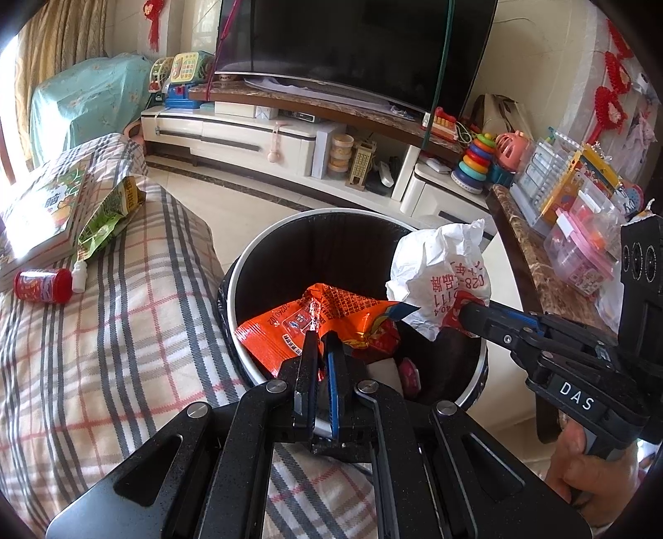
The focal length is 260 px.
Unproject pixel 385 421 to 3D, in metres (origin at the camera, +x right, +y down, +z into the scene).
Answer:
(0.019, 0.042, 0.062)

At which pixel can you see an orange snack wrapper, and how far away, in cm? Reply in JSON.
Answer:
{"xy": [290, 323], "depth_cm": 12.8}

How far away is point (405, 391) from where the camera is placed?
0.22 m

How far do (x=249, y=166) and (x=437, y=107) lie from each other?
876 mm

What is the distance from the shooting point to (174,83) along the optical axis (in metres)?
0.97

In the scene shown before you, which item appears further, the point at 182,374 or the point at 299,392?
the point at 182,374

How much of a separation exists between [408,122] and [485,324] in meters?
1.00

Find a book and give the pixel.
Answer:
(42, 207)

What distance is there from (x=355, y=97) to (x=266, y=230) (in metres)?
1.03

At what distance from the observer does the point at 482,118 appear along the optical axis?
802 mm

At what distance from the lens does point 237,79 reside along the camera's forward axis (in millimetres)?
1031

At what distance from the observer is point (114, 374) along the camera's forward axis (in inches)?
4.98

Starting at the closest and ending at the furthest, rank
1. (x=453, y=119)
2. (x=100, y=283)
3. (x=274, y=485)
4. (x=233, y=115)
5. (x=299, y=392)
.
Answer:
(x=299, y=392) → (x=274, y=485) → (x=100, y=283) → (x=453, y=119) → (x=233, y=115)

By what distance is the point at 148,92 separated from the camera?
1017 mm

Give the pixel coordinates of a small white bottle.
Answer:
(80, 273)

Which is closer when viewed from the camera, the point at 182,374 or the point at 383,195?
the point at 182,374

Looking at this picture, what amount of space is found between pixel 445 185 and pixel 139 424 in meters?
1.04

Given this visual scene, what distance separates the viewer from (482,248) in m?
0.91

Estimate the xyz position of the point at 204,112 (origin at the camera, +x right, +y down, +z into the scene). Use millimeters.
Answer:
(-571, -798, 1004)

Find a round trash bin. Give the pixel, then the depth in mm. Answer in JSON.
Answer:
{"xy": [244, 265], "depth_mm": 182}

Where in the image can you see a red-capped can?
(42, 283)

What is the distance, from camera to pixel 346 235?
25.7cm

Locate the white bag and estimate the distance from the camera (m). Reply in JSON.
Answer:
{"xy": [439, 265], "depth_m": 0.128}
